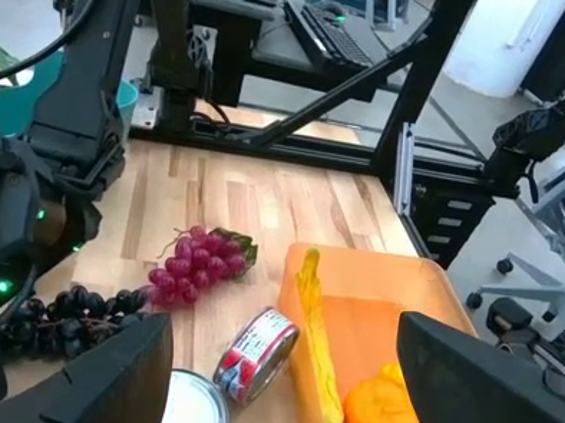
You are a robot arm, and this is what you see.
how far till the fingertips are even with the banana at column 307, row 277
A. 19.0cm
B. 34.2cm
B. 34.2cm
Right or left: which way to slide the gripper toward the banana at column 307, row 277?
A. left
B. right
B. right
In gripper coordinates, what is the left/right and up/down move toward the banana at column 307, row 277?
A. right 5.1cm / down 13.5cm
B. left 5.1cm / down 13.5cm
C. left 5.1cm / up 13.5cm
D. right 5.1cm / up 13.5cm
A. right 5.1cm / down 13.5cm
